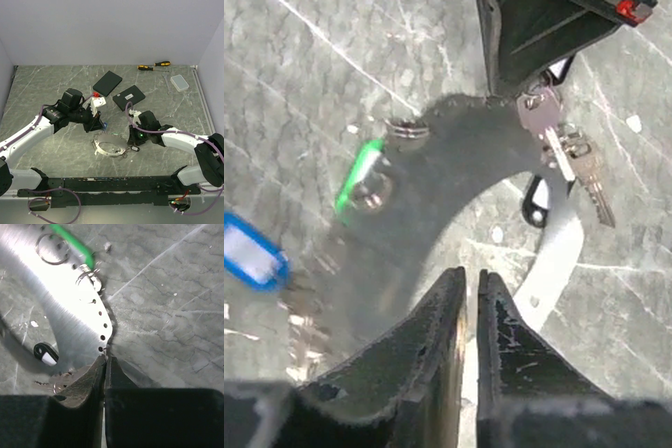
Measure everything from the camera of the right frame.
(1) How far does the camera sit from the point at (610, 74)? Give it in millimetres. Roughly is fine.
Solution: roughly 345 mm
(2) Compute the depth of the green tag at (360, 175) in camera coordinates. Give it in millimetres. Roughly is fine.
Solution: roughly 318 mm
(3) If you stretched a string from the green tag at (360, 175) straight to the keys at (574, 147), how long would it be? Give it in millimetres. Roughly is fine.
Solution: roughly 120 mm
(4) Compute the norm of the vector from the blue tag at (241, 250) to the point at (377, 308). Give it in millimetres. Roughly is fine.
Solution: roughly 72 mm
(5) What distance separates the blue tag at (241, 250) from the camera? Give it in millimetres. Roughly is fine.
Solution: roughly 300 mm
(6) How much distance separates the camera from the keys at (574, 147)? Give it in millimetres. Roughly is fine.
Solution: roughly 337 mm
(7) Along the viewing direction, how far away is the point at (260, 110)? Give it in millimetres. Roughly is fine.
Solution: roughly 315 mm
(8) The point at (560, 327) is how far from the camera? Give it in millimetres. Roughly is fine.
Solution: roughly 323 mm
